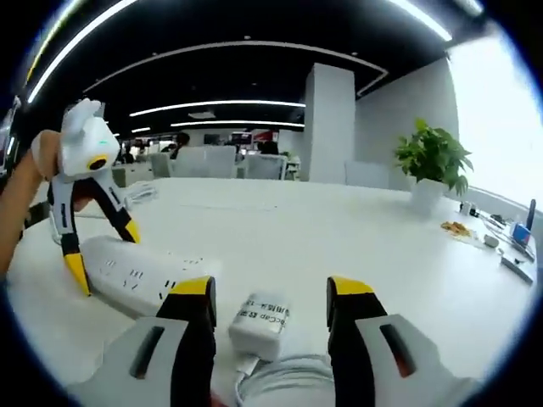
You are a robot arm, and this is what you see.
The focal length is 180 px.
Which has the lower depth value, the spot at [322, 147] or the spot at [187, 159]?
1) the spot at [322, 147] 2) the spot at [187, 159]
2

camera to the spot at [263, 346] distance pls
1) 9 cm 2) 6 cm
1

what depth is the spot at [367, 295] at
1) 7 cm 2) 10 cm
1

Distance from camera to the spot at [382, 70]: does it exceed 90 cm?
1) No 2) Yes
2

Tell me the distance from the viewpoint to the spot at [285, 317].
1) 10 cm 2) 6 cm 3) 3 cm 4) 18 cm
1

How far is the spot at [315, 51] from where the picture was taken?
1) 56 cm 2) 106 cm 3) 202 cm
3

